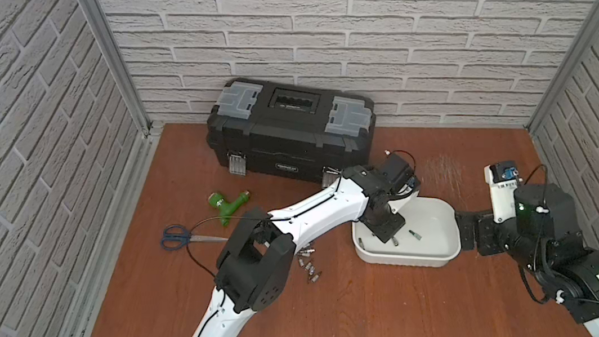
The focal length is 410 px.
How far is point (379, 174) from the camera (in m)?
0.771
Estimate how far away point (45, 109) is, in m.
0.811
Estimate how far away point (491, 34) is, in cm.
103.5
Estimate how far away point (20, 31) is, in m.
0.741
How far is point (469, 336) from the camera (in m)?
0.853
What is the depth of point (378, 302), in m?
0.893
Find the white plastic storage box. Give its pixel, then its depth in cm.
(430, 236), 98.4 cm
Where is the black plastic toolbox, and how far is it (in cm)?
(258, 128), 98.2 cm
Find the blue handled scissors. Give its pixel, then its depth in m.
(174, 236), 0.987 m
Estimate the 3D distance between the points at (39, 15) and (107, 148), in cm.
37.0
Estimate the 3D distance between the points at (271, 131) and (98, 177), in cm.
45.4
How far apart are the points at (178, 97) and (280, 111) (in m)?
0.360
